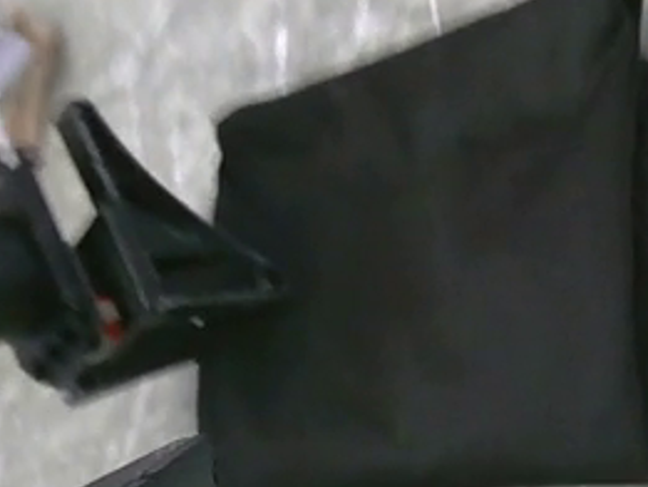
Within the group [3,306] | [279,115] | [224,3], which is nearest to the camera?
[3,306]

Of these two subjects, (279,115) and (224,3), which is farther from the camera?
(224,3)

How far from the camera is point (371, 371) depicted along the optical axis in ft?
1.450

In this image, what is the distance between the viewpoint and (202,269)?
45.5 centimetres

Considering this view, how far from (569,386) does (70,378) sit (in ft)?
0.747

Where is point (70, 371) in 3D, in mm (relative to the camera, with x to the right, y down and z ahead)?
(-109, 57, 456)

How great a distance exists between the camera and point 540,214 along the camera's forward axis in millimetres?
404

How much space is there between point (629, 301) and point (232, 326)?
0.214m

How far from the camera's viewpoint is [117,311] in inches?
16.83

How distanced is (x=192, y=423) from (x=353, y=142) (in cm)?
17.5

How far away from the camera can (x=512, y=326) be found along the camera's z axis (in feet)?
1.303

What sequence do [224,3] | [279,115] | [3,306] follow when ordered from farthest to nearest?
1. [224,3]
2. [279,115]
3. [3,306]

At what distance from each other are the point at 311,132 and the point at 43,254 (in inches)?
5.81

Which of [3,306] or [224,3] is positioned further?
[224,3]

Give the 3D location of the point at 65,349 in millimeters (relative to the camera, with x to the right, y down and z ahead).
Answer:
(-108, 46, 445)

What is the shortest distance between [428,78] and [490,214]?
0.273ft

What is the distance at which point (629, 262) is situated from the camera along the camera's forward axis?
14.20 inches

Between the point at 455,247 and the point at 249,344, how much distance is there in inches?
4.71

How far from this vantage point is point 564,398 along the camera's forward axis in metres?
0.372

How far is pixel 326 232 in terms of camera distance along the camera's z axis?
19.16 inches

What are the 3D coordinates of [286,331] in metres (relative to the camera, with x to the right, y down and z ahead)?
(-0.017, 0.043, 0.478)

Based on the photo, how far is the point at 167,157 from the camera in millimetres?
638
